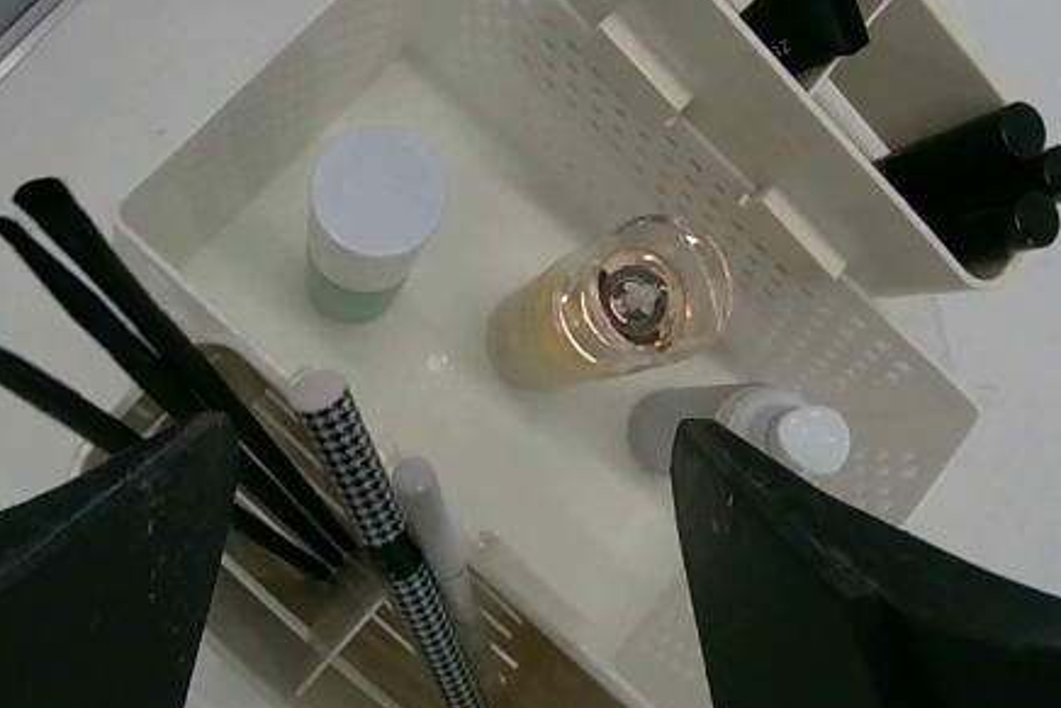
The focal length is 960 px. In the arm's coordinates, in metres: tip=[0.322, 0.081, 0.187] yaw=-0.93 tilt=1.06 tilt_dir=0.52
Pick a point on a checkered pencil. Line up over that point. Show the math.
Checkered pencil: pixel (414, 580)
Where the gripper would land: (362, 458)
Gap right in the picture: about -0.001 m
Gap up in the picture: about -0.026 m
Picture right, in the arm's axes = (cos(yaw), sin(yaw)) = (cos(-0.93), sin(-0.93)) = (0.598, -0.802)
Picture up, in the arm's axes = (-sin(yaw), cos(yaw)) = (0.802, 0.598)
Move = gap right * picture right + gap up * picture up = -0.001 * (0.598, -0.802) + (-0.026) * (0.802, 0.598) = (-0.021, -0.015) m
Target = tip + move = (0.322, 0.081) + (-0.021, -0.015) = (0.301, 0.066) m
Length of the move = sqrt((-0.021)^2 + (-0.015)^2) = 0.026 m
Lined up before moving (within 0.02 m)? 0.026 >= 0.02, so no
